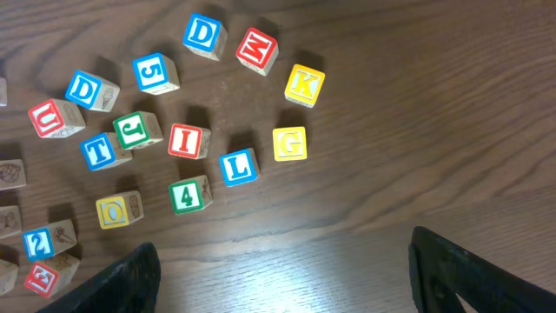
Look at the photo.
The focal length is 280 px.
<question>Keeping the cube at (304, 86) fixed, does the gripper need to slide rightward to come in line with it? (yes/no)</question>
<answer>Yes</answer>
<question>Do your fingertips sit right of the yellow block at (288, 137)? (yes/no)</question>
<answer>No</answer>
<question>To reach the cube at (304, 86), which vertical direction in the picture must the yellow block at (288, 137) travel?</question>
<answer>Up</answer>
